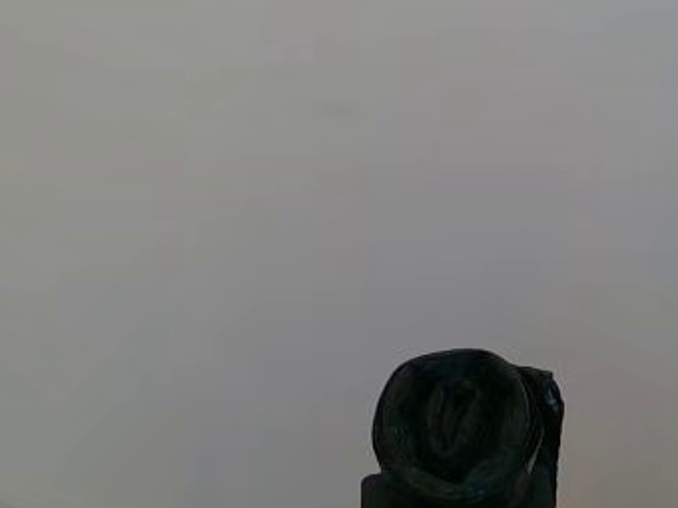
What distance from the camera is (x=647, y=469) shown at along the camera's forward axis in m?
0.370

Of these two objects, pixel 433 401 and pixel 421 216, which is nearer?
pixel 433 401

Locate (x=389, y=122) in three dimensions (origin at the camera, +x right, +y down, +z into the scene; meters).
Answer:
(0.028, -0.071, 0.423)

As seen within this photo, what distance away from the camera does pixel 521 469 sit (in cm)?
14.5

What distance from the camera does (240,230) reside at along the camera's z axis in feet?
1.644

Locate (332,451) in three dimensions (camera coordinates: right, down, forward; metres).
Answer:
(-0.003, 0.123, 0.495)

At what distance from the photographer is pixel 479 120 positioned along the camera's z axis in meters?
0.390

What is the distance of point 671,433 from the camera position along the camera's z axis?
36.0 cm

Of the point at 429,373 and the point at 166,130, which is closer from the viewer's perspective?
the point at 429,373

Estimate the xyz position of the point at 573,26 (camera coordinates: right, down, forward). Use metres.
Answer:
(0.108, -0.105, 0.352)

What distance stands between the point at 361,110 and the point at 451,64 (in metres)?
0.061

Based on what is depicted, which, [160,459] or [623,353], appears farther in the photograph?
[160,459]

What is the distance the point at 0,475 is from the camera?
718mm

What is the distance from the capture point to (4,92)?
1.982ft

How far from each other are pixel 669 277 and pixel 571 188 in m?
0.062

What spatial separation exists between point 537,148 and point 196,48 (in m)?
0.229

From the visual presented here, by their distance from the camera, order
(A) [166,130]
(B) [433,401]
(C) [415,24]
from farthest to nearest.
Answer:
(A) [166,130]
(C) [415,24]
(B) [433,401]

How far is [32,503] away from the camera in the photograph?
2.295 ft

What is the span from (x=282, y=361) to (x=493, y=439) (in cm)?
36.1

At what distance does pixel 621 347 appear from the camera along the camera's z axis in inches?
14.46

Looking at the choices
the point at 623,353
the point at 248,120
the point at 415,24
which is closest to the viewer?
the point at 623,353

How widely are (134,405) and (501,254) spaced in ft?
1.067

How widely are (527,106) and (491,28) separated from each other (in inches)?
1.66
